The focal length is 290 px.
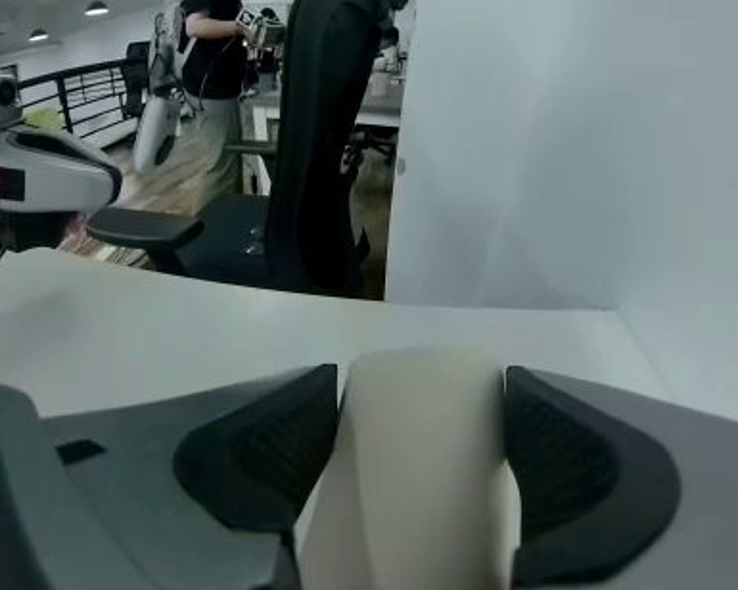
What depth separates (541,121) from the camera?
284 millimetres

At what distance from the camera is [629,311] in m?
0.164

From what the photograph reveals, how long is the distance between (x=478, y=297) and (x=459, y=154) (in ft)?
0.969

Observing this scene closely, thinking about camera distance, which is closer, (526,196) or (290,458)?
(290,458)

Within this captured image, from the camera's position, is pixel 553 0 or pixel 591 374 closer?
pixel 591 374

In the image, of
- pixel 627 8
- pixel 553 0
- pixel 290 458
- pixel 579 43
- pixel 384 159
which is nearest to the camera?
pixel 290 458

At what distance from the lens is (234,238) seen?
0.797 m

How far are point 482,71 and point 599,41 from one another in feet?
0.548

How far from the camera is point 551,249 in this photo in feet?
0.926

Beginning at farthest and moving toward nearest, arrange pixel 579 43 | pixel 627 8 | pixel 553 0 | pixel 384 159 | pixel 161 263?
1. pixel 384 159
2. pixel 161 263
3. pixel 553 0
4. pixel 579 43
5. pixel 627 8

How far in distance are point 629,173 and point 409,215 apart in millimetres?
346

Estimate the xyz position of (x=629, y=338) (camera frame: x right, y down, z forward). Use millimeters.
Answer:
(186, 41, 164)

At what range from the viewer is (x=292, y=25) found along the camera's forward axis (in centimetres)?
22.6

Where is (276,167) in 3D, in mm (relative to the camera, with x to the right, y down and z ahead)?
(-139, -179, 394)

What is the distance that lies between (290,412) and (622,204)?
0.827ft

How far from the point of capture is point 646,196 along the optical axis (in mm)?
138

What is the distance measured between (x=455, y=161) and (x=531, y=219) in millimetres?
147

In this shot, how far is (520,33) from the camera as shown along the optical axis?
0.242 m

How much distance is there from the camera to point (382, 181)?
218.8 cm

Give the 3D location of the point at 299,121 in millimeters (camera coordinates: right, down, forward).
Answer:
(-98, -219, 335)

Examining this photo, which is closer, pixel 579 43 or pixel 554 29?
pixel 579 43

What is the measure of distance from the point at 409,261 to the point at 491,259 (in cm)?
15.4

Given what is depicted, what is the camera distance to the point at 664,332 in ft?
0.430
